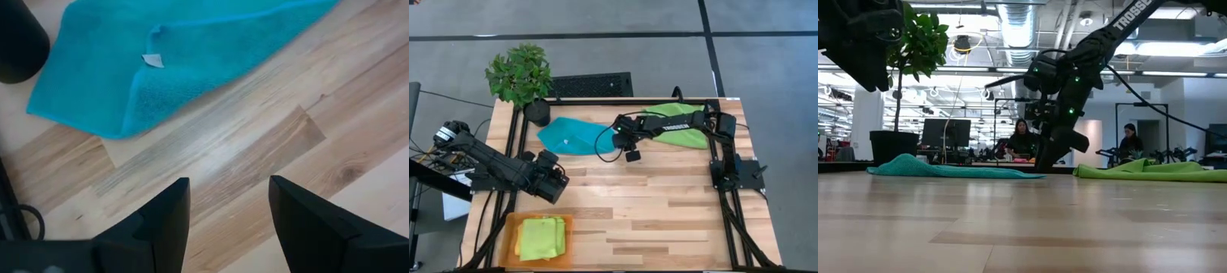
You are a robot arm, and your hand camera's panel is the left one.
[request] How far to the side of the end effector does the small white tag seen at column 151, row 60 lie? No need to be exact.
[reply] 0.06 meters left.
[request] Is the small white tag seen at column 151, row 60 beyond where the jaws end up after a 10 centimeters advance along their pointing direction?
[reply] Yes.
